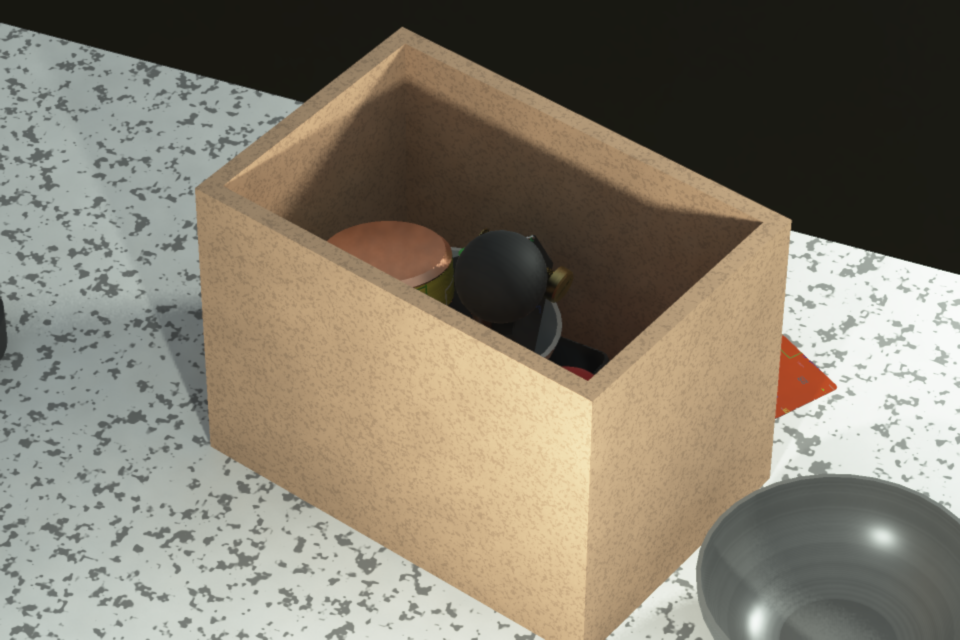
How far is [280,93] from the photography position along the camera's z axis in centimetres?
318.5

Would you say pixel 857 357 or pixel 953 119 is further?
pixel 953 119

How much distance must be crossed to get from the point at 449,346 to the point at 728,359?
7.20 inches

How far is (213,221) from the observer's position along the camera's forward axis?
227.1cm

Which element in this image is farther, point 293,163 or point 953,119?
point 953,119

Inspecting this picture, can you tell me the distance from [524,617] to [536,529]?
83 mm

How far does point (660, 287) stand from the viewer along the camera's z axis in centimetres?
234.0

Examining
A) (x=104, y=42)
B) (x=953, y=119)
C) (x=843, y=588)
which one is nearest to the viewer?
(x=843, y=588)

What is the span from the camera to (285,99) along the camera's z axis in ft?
8.766

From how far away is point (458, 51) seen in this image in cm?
307.6

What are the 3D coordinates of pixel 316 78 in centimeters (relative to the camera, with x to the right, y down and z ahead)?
(-13.8, -20.4, 315.7)

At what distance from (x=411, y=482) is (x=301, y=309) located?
0.419ft

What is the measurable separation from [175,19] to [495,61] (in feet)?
0.968

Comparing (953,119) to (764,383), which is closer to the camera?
(764,383)

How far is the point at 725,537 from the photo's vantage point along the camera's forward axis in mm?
2294

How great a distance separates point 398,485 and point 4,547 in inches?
10.06

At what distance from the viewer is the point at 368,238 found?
2.320 m

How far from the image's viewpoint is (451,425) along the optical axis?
2230mm

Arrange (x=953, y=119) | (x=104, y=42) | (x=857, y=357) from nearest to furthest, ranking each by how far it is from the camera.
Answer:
(x=857, y=357) → (x=953, y=119) → (x=104, y=42)

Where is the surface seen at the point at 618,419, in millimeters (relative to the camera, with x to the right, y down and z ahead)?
(80, 58, 2169)

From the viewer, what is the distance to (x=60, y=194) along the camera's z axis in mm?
2595

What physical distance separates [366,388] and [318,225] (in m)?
0.156

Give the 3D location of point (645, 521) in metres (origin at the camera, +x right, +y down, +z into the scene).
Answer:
(0.100, 0.122, 2.264)
